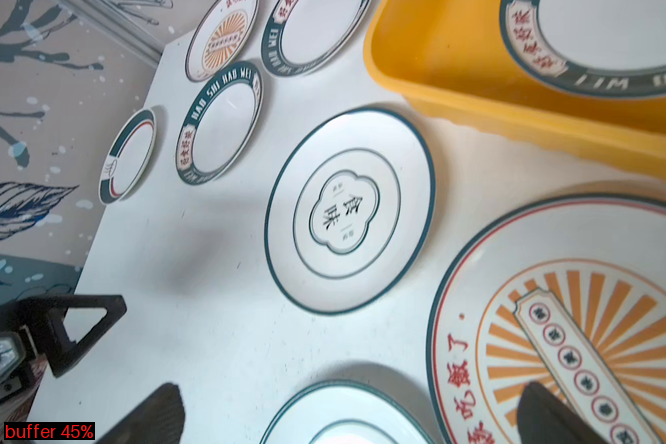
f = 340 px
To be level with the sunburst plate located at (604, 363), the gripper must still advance 6 cm.
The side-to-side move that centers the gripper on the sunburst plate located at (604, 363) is 14 cm right.
